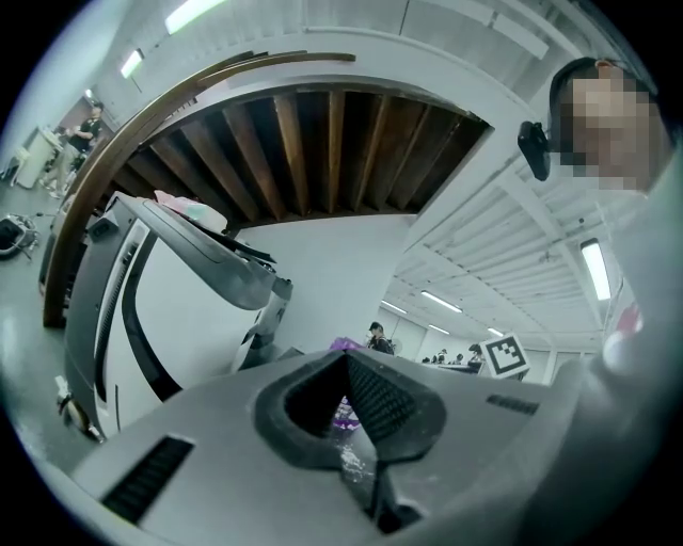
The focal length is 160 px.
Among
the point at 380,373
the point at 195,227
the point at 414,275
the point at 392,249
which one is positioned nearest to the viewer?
the point at 380,373

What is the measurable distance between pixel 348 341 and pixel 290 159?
3.757 feet

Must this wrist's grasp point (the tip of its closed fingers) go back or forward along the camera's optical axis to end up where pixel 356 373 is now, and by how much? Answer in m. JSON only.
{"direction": "back", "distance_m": 0.019}

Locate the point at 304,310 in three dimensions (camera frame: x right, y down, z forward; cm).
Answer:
(-36.8, 38.3, 150.6)

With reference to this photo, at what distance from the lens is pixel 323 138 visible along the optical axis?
0.832 metres

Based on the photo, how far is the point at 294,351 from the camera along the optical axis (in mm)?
579

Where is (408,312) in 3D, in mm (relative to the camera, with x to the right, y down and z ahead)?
(1920, 1228, 4456)

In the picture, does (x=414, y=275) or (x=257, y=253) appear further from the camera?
(x=414, y=275)

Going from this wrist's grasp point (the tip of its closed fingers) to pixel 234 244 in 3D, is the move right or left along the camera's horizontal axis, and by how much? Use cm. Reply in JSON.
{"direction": "left", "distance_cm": 36.6}

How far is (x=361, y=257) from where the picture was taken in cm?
167.4

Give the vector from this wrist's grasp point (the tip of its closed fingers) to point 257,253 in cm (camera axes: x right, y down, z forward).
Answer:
(-30.8, -11.7, 41.8)

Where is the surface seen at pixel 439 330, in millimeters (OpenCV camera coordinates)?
(3355, 2054, 4940)

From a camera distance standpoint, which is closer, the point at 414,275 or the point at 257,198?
the point at 257,198

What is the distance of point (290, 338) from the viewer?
4.734ft

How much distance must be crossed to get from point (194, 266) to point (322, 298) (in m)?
1.302

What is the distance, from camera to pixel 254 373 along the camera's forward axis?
0.068 meters

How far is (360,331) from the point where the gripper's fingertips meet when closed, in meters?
1.550

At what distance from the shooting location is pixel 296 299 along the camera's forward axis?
1.516 m

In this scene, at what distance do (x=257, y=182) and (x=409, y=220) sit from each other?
5.394 feet

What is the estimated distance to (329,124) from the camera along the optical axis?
2.372 ft

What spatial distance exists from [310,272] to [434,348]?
200.18 inches

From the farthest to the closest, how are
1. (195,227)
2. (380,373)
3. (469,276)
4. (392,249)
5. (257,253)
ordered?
(469,276), (392,249), (257,253), (195,227), (380,373)

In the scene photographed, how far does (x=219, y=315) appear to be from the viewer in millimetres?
323

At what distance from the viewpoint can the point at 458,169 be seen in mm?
1026

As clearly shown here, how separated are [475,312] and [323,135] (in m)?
5.018

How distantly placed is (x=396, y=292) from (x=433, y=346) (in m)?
2.332

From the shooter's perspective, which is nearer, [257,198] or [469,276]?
[257,198]
